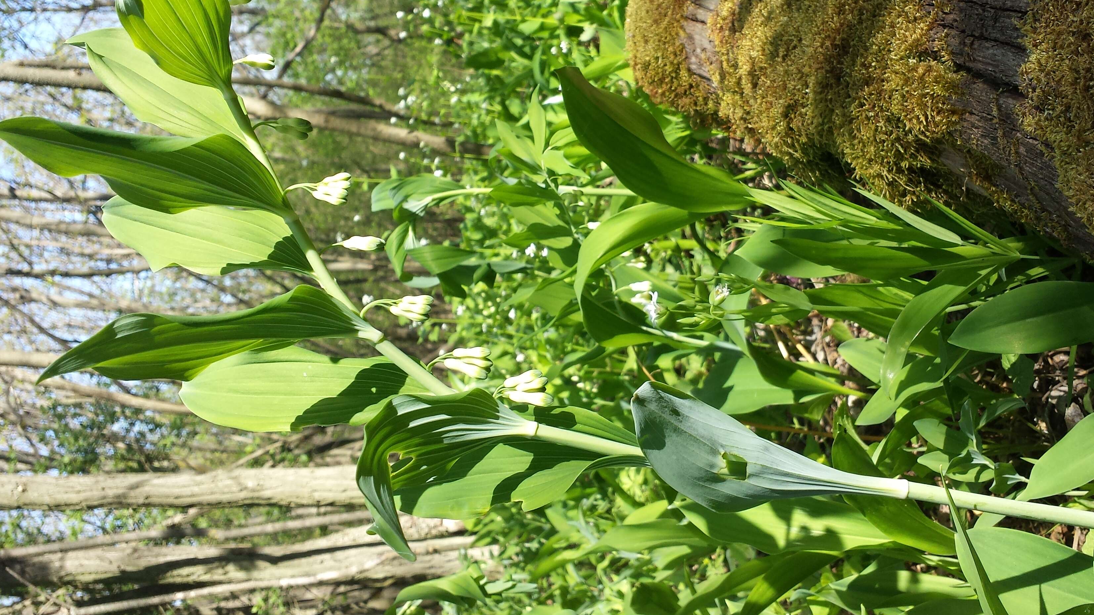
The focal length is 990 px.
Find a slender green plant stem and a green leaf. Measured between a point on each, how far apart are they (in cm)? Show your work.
Slender green plant stem: at (321, 263), depth ≈ 34.7 cm
Green leaf: at (207, 336), depth ≈ 31.3 cm
Difference across the image ≈ 3.3 cm
Depth difference = 34.7 - 31.3 = 3.4 cm
Total distance = √(difference across the image² + depth difference²) = √(3.3² + 3.4²) = 4.7 cm
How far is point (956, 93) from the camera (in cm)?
38.0
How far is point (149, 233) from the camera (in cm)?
34.8
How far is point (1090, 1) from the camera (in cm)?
32.0
